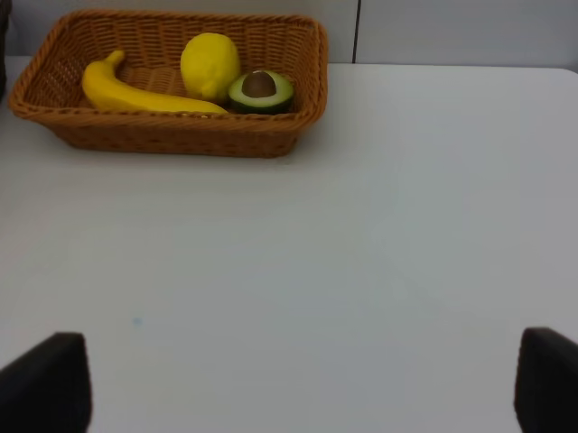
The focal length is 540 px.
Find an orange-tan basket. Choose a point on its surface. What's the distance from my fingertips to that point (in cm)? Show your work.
Where the fingertips would meet: pixel (308, 359), depth ≈ 12.0 cm
Orange-tan basket: pixel (172, 134), depth ≈ 51.3 cm
Forward = object depth - fingertip depth = 51.3 - 12.0 = 39.3 cm
Right of the fingertips ≈ -11.2 cm
Down from the fingertips ≈ -11.1 cm
Distance = √(forward² + right² + down²) = √(39.3² + (-11.2)² + (-11.1)²) = 42.3 cm
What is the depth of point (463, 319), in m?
0.420
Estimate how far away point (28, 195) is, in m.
0.514
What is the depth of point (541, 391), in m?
0.110
